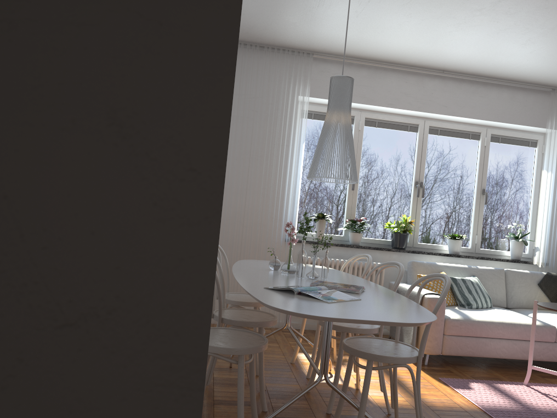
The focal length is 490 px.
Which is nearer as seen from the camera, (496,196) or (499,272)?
(499,272)

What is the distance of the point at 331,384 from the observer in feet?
7.83

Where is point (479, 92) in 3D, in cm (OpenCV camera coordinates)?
(223, -129, 542)

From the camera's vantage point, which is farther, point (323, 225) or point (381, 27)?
point (323, 225)

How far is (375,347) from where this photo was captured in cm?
250

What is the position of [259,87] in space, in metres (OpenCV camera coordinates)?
(-0.20, -1.25, 5.02)

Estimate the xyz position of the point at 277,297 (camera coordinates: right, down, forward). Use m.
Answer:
(0.00, 0.40, 2.17)

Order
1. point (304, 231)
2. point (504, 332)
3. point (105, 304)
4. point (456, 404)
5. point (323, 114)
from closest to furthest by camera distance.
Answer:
point (105, 304), point (304, 231), point (456, 404), point (504, 332), point (323, 114)

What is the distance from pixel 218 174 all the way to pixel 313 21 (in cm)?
436

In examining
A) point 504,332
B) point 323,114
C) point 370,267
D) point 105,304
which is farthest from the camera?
point 323,114

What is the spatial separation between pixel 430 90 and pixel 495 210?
1621 mm

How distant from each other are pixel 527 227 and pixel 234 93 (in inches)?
148

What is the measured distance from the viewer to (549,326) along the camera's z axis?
4272 mm

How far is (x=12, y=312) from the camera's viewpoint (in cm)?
31

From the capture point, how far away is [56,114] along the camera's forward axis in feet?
1.04

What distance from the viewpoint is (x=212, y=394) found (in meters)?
3.00

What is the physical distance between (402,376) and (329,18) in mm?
3045

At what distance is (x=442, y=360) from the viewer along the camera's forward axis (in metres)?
4.38

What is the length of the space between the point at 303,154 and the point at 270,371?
2319 mm

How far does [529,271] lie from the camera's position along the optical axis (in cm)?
516

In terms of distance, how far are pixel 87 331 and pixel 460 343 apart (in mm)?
4315

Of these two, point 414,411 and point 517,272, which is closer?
point 414,411

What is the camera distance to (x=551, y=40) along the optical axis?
4260mm
